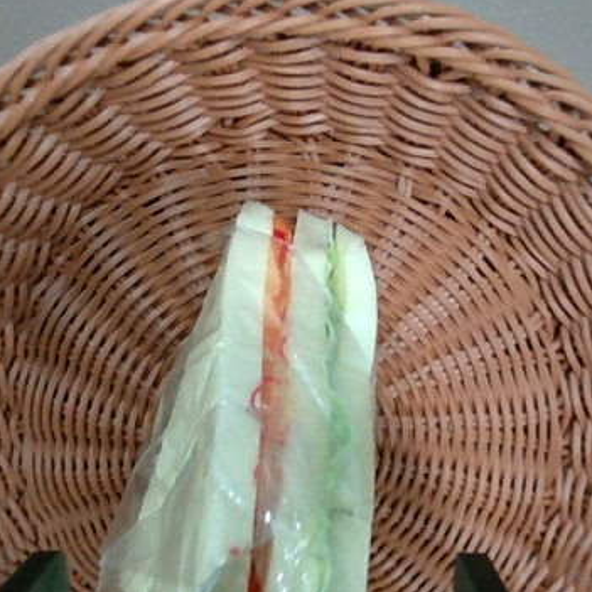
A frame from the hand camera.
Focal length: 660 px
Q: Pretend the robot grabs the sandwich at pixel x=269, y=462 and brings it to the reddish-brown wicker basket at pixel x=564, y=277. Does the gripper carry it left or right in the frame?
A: Right
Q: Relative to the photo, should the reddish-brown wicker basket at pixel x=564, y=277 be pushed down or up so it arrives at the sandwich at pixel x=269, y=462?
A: Down
